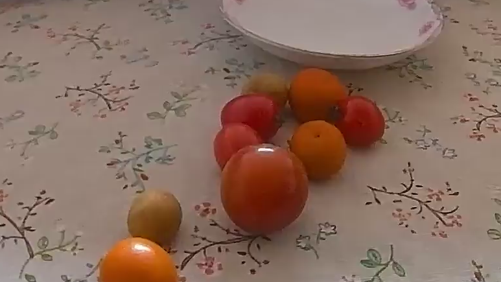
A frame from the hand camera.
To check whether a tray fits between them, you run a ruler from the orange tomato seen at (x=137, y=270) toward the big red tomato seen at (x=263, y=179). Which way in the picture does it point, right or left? right
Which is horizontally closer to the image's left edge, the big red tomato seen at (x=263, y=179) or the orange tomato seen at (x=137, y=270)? the orange tomato
